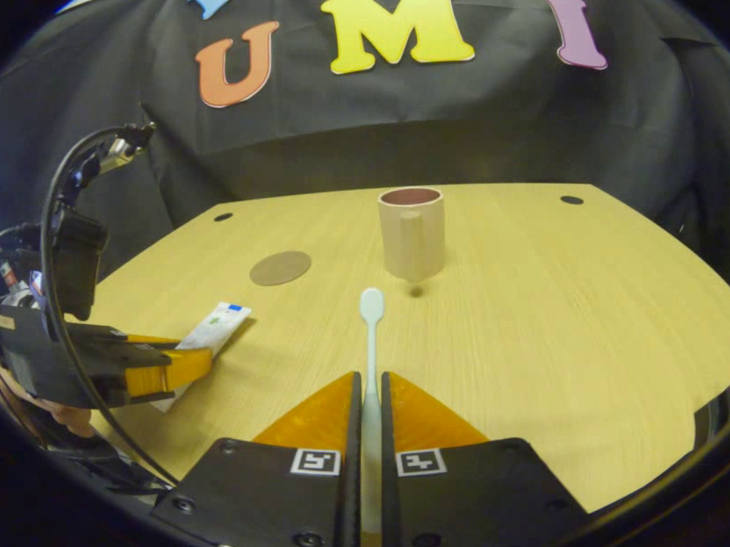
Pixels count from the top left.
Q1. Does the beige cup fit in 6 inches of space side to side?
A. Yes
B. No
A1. A.

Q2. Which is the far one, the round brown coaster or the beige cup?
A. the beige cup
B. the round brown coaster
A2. B.

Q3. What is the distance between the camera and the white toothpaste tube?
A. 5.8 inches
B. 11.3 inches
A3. B.

